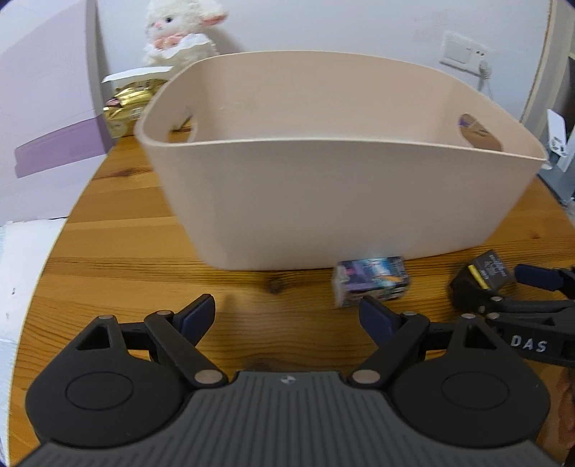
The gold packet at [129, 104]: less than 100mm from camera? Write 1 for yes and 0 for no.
0
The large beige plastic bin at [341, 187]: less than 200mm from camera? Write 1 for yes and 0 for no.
1
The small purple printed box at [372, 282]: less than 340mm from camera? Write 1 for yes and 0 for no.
1
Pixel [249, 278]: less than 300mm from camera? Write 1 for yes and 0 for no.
1
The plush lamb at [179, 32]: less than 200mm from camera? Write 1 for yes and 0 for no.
0
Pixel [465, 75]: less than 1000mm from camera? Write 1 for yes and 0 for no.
1
